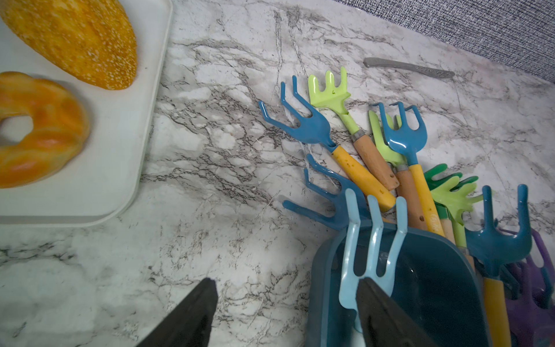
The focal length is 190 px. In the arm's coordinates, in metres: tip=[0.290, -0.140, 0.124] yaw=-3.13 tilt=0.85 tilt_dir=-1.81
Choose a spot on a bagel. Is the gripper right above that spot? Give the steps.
Bagel: pixel (56, 112)
Spot straight below the gripper: (253, 268)
Offset right in the image ≈ -0.190 m
Offset up in the image ≈ 0.129 m
Image right, in the arm's axes = (cos(yaw), sin(yaw)) = (cos(-3.13), sin(-3.13)) = (-1.000, -0.012)
Image up, in the arm's axes = (-sin(yaw), cos(yaw)) = (0.012, -1.000)
Move = offset right × image right + offset up × image up = -0.190 × (-1.000, -0.012) + 0.129 × (0.012, -1.000) = (0.192, -0.127) m
Target = tip + move = (0.290, -0.140) + (0.192, -0.127) = (0.482, -0.267) m
Length of the move = √(0.192² + (-0.127)²) = 0.230 m
Lined up (within 0.02 m)? 0.230 ≥ 0.02, so no
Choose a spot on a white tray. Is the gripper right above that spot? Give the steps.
White tray: pixel (89, 192)
Spot straight below the gripper: (253, 268)
Offset right in the image ≈ -0.160 m
Offset up in the image ≈ 0.067 m
Image right, in the arm's axes = (cos(yaw), sin(yaw)) = (cos(-3.13), sin(-3.13)) = (-1.000, -0.012)
Image up, in the arm's axes = (-sin(yaw), cos(yaw)) = (0.012, -1.000)
Move = offset right × image right + offset up × image up = -0.160 × (-1.000, -0.012) + 0.067 × (0.012, -1.000) = (0.161, -0.065) m
Target = tip + move = (0.290, -0.140) + (0.161, -0.065) = (0.451, -0.205) m
Length of the move = √(0.161² + (-0.065)²) = 0.174 m
Lined up (within 0.02 m)? 0.174 ≥ 0.02, so no
